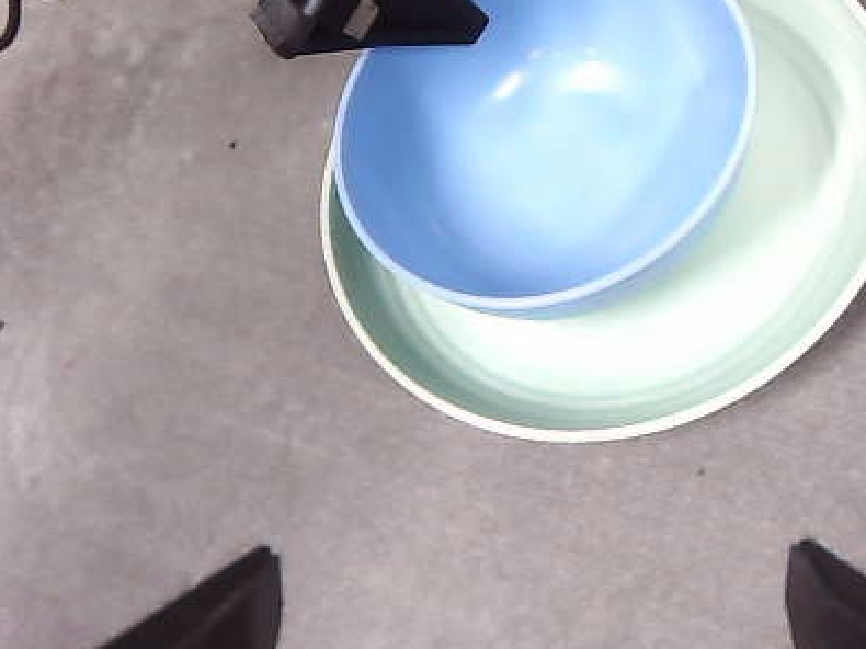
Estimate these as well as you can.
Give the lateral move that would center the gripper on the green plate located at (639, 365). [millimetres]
right: 34 millimetres
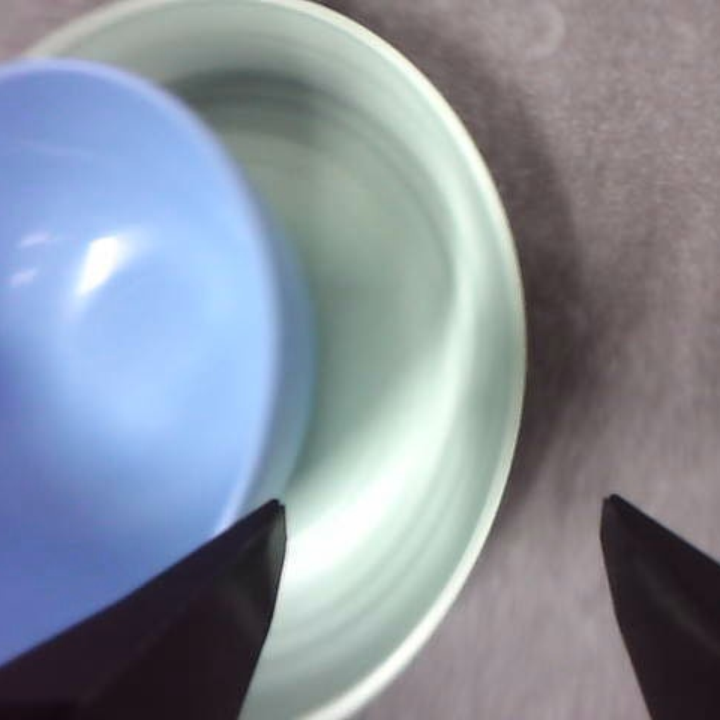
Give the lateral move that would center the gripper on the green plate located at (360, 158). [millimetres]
left: 23 millimetres
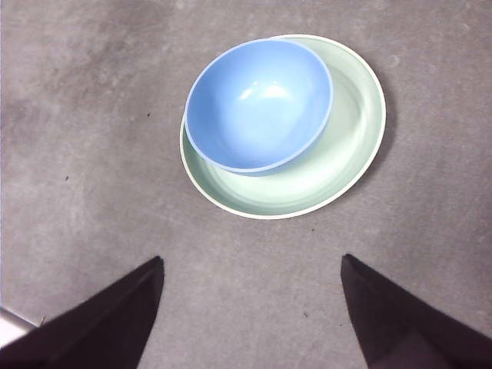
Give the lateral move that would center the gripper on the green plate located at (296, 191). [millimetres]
right: 41 millimetres
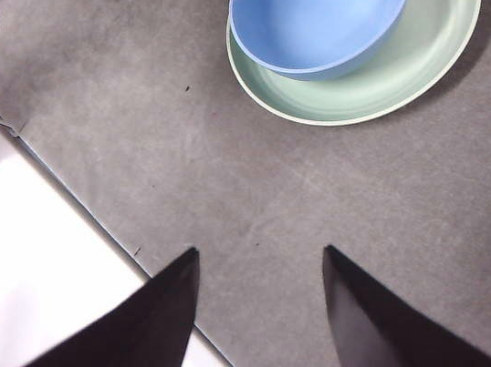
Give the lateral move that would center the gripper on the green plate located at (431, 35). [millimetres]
right: 129 millimetres
